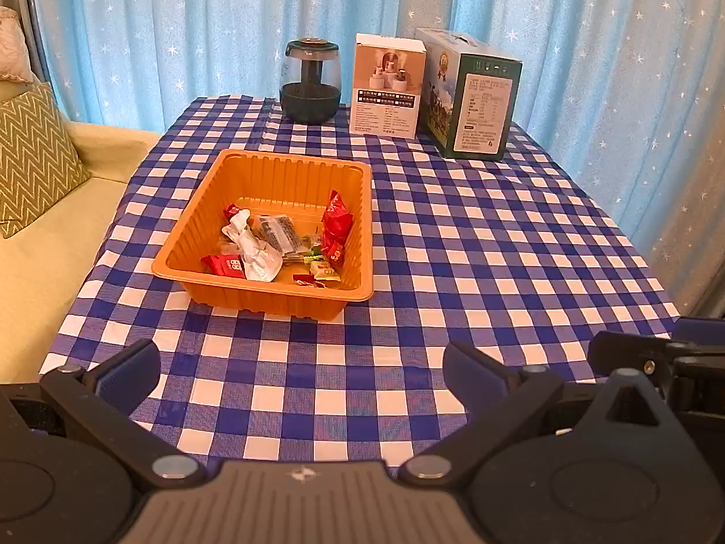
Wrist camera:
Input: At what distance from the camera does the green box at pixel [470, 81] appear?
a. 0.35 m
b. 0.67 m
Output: b
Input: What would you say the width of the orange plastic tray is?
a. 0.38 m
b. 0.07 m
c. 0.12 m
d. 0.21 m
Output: d
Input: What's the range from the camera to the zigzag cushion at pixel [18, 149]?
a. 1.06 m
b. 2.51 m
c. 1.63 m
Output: a
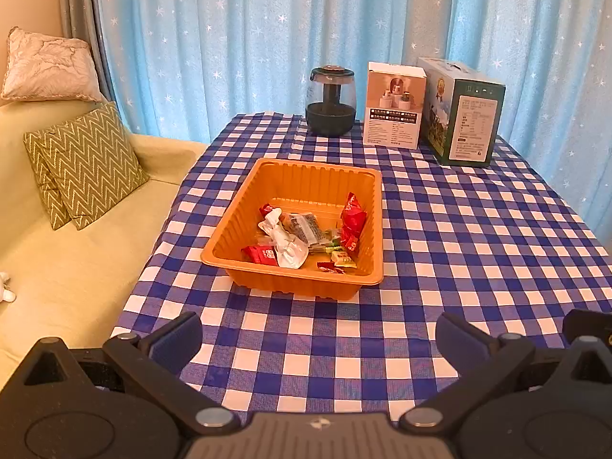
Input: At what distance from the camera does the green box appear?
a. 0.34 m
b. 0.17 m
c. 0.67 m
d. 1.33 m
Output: c
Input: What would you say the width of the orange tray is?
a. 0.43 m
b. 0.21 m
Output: b
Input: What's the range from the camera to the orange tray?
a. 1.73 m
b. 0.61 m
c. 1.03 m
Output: b
